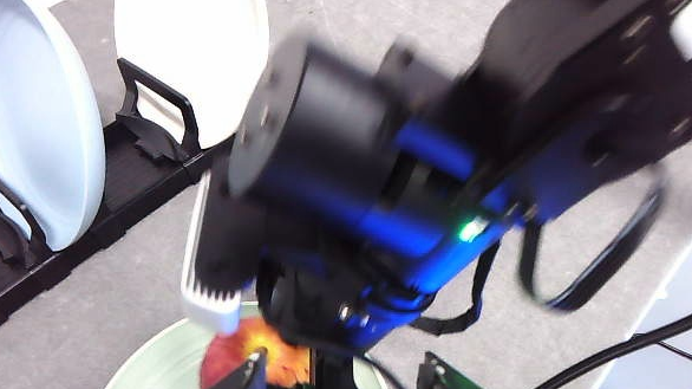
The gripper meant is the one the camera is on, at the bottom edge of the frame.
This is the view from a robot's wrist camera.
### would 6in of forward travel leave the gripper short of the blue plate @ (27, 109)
yes

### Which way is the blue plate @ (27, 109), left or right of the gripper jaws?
left

